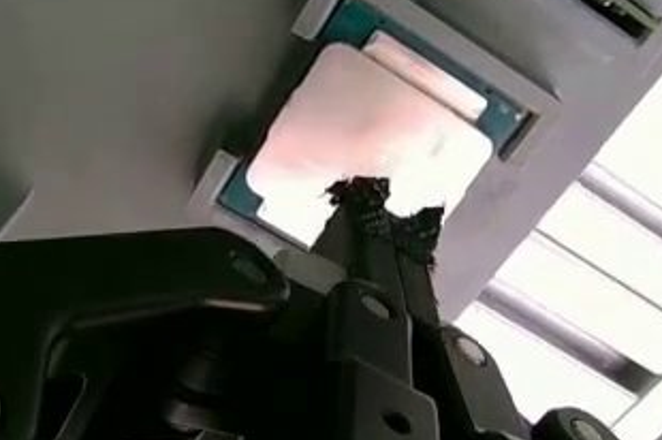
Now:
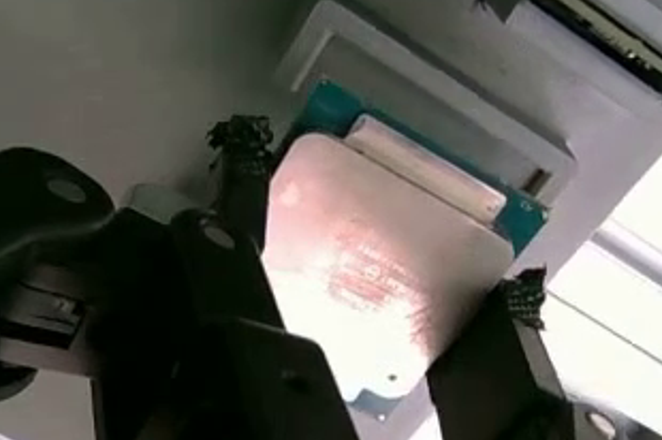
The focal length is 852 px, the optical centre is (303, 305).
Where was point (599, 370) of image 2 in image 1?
[588, 305]
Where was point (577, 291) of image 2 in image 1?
[564, 230]
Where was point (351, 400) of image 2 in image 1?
hidden
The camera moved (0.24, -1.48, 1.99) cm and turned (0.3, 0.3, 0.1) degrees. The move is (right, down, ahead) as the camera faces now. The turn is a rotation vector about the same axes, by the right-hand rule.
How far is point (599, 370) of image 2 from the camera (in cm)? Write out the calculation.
Same point in image 1: (588, 305)
Lens distortion: small
Without the rotation = (588, 305) rotated by (-0.3, -0.3, -0.1) degrees = (583, 309)
Parallax in y = 309 − 370 = -61 px
Pixels from centre = 309 − 305 = 4 px
Depth = (focal length × move down − pixels from centre × move ahead) / parallax = (852 × (-1.48) − 4 × 1.99) / (-61) = (-1260.96 − 7.96) / (-61) = -1268.92 / (-61) = 20.8 cm
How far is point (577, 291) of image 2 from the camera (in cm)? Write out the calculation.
Same point in image 1: (564, 230)
Lens distortion: small
Without the rotation = (564, 230) rotated by (-0.3, -0.3, -0.1) degrees = (559, 234)
Parallax in y = 234 − 291 = -57 px
Pixels from centre = 234 − 305 = -71 px
Depth = (focal length × move down − pixels from centre × move ahead) / parallax = (852 × (-1.48) − (-71) × 1.99) / (-57) = (-1260.96 − (-141.29)) / (-57) = -1119.67 / (-57) = 19.6 cm
